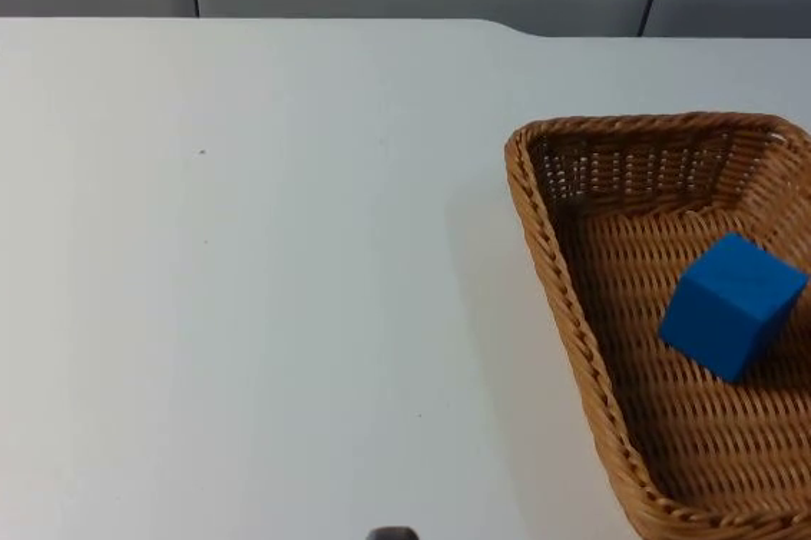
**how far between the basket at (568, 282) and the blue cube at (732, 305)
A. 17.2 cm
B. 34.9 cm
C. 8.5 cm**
C

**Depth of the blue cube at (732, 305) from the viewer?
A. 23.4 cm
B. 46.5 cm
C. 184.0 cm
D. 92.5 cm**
B

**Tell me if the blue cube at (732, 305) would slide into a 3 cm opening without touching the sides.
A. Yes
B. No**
B

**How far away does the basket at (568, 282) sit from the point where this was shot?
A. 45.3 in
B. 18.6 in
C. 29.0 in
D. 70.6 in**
B

